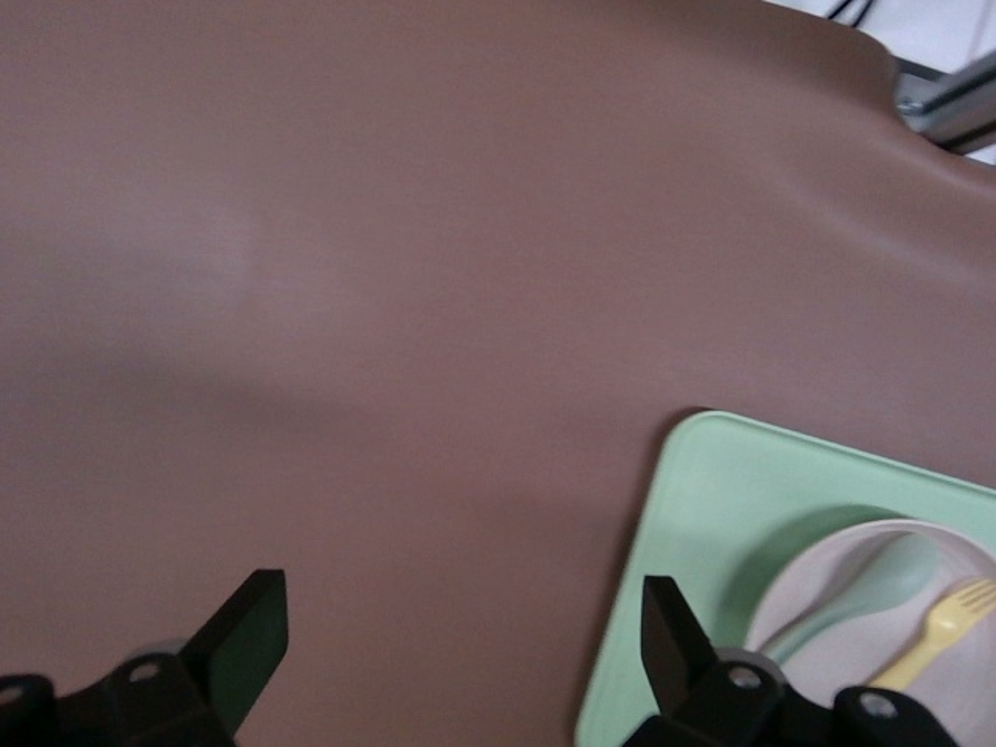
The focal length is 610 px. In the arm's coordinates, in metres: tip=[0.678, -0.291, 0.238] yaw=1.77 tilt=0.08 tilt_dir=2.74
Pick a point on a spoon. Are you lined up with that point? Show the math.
Spoon: pixel (900, 568)
Going straight down, the gripper lands at: (472, 466)
Gap right in the image ~ 0.291 m
Gap up in the image ~ -0.077 m
Image right, in the arm's axes = (cos(yaw), sin(yaw)) = (cos(1.77), sin(1.77)) = (-0.198, 0.980)
Image up, in the arm's axes = (-sin(yaw), cos(yaw)) = (-0.980, -0.198)
Move = gap right * image right + gap up * image up = 0.291 * (-0.198, 0.980) + (-0.077) * (-0.980, -0.198) = (0.018, 0.300) m
Target = tip + move = (0.678, -0.291) + (0.018, 0.300) = (0.696, 0.009) m
Distance to move = sqrt(0.018**2 + 0.300**2) = 0.301 m
Lined up (within 0.02 m)? 0.301 >= 0.02, so no
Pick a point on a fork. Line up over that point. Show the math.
Fork: pixel (953, 615)
Going straight down, the gripper lands at: (472, 466)
Gap right in the image ~ 0.322 m
Gap up in the image ~ -0.107 m
Image right, in the arm's axes = (cos(yaw), sin(yaw)) = (cos(1.77), sin(1.77)) = (-0.198, 0.980)
Image up, in the arm's axes = (-sin(yaw), cos(yaw)) = (-0.980, -0.198)
Move = gap right * image right + gap up * image up = 0.322 * (-0.198, 0.980) + (-0.107) * (-0.980, -0.198) = (0.041, 0.337) m
Target = tip + move = (0.678, -0.291) + (0.041, 0.337) = (0.719, 0.046) m
Distance to move = sqrt(0.041**2 + 0.337**2) = 0.339 m
Lined up before the move (within 0.02 m)? 0.339 >= 0.02, so no
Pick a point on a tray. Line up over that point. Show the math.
Tray: pixel (749, 490)
Going straight down, the gripper lands at: (472, 466)
Gap right in the image ~ 0.186 m
Gap up in the image ~ -0.021 m
Image right, in the arm's axes = (cos(yaw), sin(yaw)) = (cos(1.77), sin(1.77)) = (-0.198, 0.980)
Image up, in the arm's axes = (-sin(yaw), cos(yaw)) = (-0.980, -0.198)
Move = gap right * image right + gap up * image up = 0.186 * (-0.198, 0.980) + (-0.021) * (-0.980, -0.198) = (-0.016, 0.186) m
Target = tip + move = (0.678, -0.291) + (-0.016, 0.186) = (0.662, -0.105) m
Distance to move = sqrt((-0.016)**2 + 0.186**2) = 0.187 m
Lined up before the move (within 0.02 m)? 0.187 >= 0.02, so no
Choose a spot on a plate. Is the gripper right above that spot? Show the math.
Plate: pixel (848, 652)
Going straight down, the gripper lands at: (472, 466)
Gap right in the image ~ 0.256 m
Gap up in the image ~ -0.135 m
Image right, in the arm's axes = (cos(yaw), sin(yaw)) = (cos(1.77), sin(1.77)) = (-0.198, 0.980)
Image up, in the arm's axes = (-sin(yaw), cos(yaw)) = (-0.980, -0.198)
Move = gap right * image right + gap up * image up = 0.256 * (-0.198, 0.980) + (-0.135) * (-0.980, -0.198) = (0.082, 0.278) m
Target = tip + move = (0.678, -0.291) + (0.082, 0.278) = (0.760, -0.013) m
Distance to move = sqrt(0.082**2 + 0.278**2) = 0.290 m
Lined up (within 0.02 m)? 0.290 >= 0.02, so no
